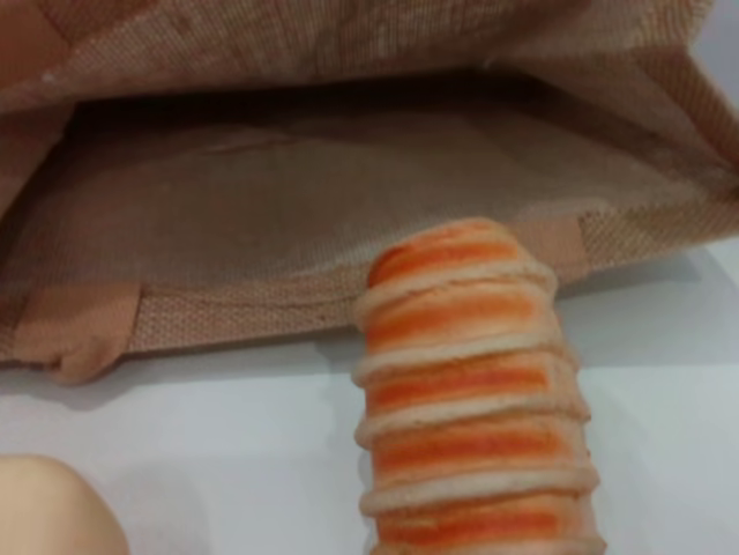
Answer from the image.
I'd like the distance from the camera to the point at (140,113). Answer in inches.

It's 12.0in away.

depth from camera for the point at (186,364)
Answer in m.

0.232m from the camera.

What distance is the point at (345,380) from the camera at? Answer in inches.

About 9.1in from the camera.

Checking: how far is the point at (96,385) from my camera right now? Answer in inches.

8.8in, roughly.

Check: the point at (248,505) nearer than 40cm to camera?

yep

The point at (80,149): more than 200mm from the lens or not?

yep

